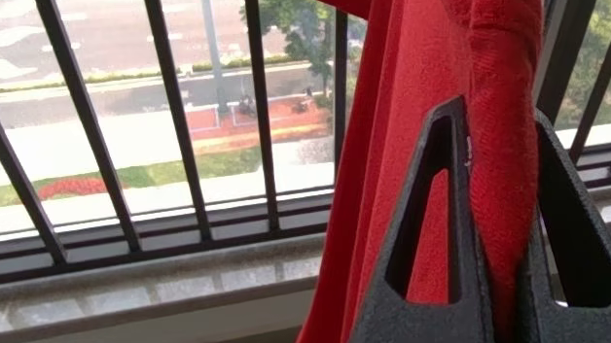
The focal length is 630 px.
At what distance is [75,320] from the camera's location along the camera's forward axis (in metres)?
1.146

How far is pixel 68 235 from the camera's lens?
3.754 ft

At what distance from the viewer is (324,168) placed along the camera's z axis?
46.02 inches

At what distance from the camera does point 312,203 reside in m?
1.227

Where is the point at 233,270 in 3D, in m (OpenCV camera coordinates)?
(-0.122, 0.177, 1.200)

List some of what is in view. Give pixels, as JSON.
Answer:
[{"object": "red garment", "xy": [398, 29]}]

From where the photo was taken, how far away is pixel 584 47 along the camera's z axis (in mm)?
1185

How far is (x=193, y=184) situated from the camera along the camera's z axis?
1.118 metres

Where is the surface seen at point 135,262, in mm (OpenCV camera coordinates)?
(-288, 157, 1192)

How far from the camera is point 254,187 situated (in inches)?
46.52

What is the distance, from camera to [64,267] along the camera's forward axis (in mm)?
1156

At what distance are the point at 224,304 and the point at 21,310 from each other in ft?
1.065
